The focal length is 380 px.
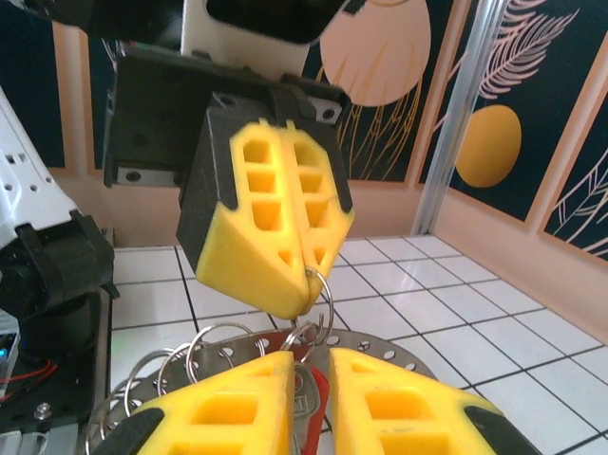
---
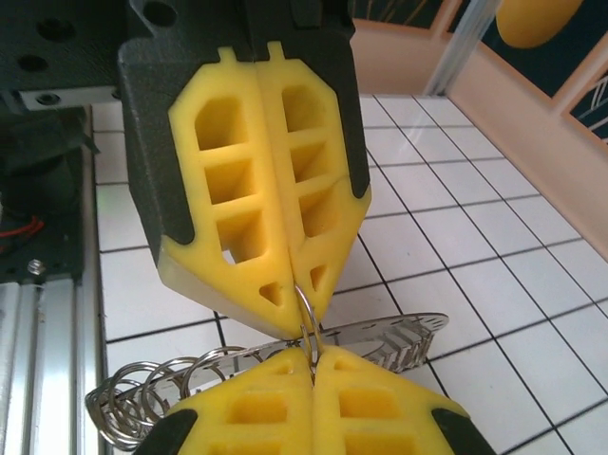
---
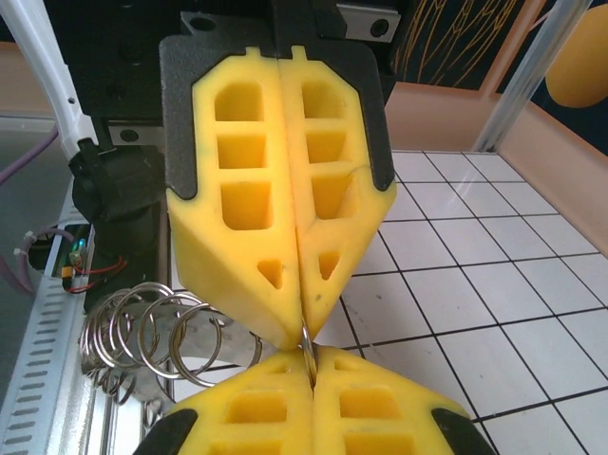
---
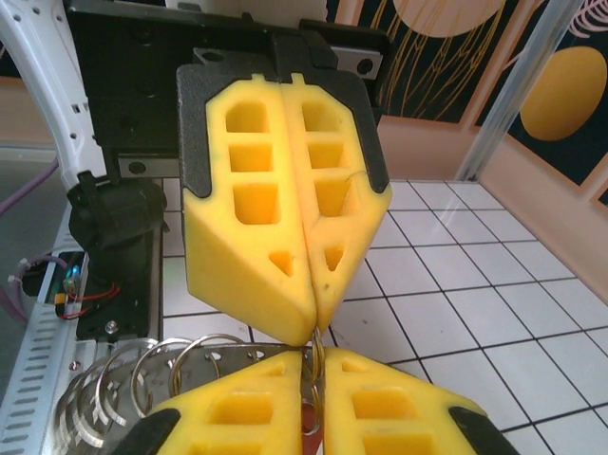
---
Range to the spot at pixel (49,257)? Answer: ~45.9 centimetres
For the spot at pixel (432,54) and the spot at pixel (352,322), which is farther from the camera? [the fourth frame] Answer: The spot at pixel (432,54)
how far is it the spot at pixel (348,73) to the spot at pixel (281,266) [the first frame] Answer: ~71.1 centimetres
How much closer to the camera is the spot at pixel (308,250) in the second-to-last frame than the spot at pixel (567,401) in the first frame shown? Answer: 38.4 centimetres
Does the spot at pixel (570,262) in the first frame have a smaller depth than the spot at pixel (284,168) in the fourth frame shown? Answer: No
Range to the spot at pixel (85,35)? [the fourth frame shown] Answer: ~9.9 centimetres
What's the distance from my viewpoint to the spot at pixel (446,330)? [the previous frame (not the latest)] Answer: ~46.0 centimetres
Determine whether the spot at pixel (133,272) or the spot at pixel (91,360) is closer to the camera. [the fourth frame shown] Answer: The spot at pixel (91,360)
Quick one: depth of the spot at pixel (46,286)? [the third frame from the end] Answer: ~34.6 centimetres
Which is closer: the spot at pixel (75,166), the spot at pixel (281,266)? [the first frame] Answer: The spot at pixel (281,266)
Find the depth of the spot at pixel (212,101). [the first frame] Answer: ~13.5 centimetres
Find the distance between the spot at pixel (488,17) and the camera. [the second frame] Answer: ~75.1 centimetres
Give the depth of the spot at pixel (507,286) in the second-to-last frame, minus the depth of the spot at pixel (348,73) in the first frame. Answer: -20.1 centimetres
